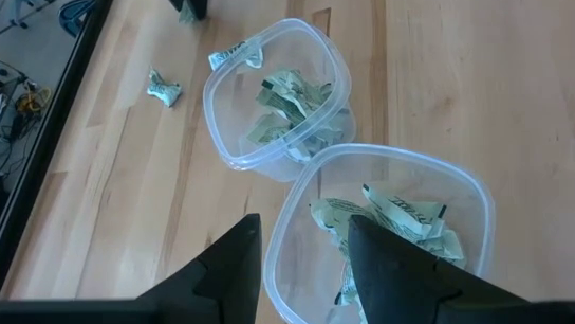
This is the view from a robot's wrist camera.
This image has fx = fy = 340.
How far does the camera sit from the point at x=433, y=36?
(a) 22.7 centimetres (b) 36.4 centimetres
a
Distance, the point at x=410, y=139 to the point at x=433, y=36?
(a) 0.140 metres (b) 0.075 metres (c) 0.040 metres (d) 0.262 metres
b
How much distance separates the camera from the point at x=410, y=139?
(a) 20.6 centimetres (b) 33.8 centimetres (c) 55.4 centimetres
a
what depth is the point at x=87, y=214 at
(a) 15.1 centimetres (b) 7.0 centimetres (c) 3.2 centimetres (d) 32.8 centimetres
d
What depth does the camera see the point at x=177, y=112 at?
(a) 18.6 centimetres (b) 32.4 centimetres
b
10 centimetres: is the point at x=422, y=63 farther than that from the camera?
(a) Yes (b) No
a
